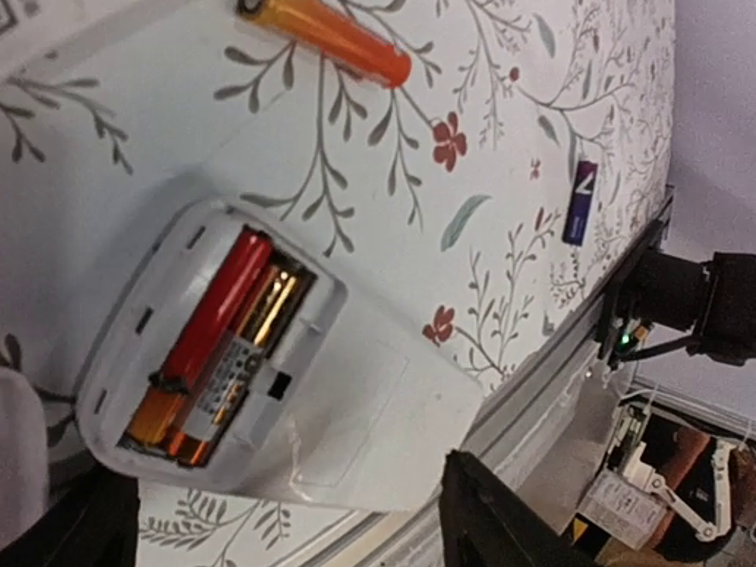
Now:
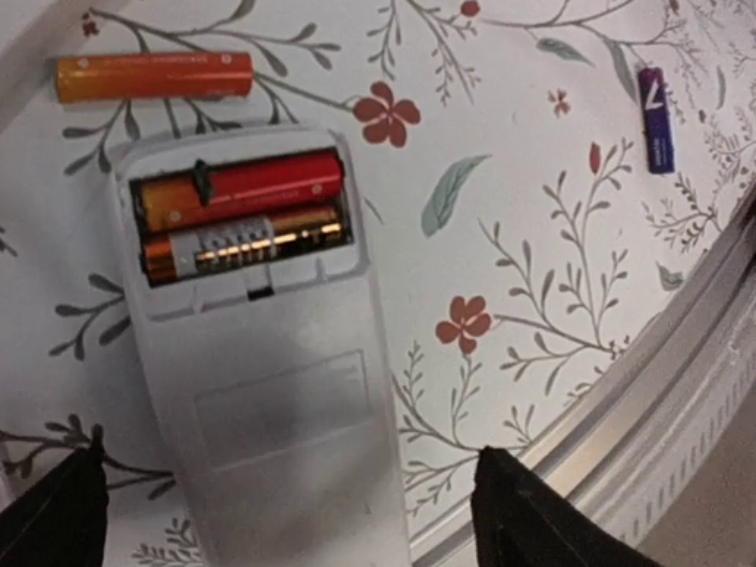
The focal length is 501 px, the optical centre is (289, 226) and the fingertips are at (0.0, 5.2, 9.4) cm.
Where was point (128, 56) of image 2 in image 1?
[332, 10]
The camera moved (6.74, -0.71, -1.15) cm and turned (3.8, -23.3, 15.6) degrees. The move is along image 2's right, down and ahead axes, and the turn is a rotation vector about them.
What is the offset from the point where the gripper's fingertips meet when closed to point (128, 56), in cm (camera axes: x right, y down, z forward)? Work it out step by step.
Match in image 1: (332, 10)
Lens distortion: noticeable, but triangulation still works here
Corrected for the turn = (332, 10) rotated by (-3.8, 23.3, -15.6) degrees = (486, -4)
Disparity in x = 486 − 128 = 358 px
Pixels from centre = 486 − 289 = 197 px
Depth = (focal length × move right − pixels from centre × move ahead) / disparity = (501 × 6.74 − 197 × (-1.15)) / 358 = (3376.74 − (-226.55)) / 358 = 3603.29 / 358 = 10.1 cm
Right of the camera ≈ -3.5 cm
Down from the camera ≈ -3.7 cm
From the fingertips = (right, down, depth) − fingertips = (-3.5, -3.7, 10.1) − (0.0, 5.2, 9.4) = (-3.5, -8.9, 0.7) cm
Would the fingertips close on that exact spot? no
